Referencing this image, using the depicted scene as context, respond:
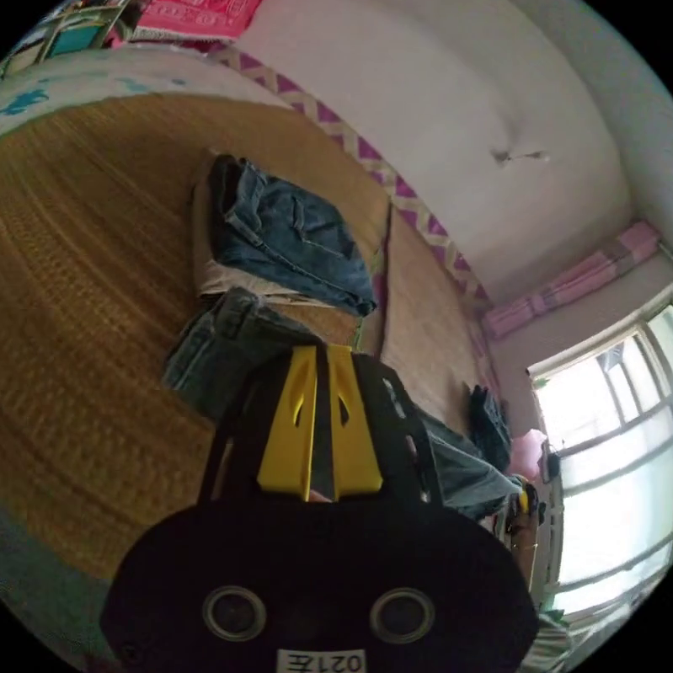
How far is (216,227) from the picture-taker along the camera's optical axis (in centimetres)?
27.9

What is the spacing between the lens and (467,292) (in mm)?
1961

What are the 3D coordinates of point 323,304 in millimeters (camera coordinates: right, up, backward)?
(-24, 61, -452)

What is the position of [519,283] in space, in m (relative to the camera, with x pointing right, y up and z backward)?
(1.631, 0.482, -1.739)

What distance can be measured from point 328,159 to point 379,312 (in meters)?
0.868

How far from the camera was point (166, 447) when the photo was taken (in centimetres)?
18.6

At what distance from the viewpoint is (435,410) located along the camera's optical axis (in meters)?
0.650

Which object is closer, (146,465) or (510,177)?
(146,465)

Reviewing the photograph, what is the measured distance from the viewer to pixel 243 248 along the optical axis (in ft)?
0.968

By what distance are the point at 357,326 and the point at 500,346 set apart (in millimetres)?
1841

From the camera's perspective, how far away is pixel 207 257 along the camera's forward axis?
0.274 meters

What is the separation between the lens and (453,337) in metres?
1.100

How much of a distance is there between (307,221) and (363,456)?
1.502 ft

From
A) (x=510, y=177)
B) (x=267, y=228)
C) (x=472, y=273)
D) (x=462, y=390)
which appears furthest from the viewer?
(x=472, y=273)

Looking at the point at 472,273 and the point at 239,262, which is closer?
the point at 239,262

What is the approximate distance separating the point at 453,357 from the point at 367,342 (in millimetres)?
618

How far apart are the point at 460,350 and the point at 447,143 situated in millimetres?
1363

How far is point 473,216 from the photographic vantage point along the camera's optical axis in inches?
59.29

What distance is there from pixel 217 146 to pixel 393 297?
67.4cm

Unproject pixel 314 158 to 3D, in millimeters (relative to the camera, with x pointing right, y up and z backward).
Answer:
(-86, 749, -842)

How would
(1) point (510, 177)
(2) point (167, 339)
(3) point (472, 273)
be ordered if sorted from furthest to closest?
(3) point (472, 273), (1) point (510, 177), (2) point (167, 339)

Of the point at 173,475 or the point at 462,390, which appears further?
the point at 462,390

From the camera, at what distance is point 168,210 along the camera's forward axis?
28.9 centimetres
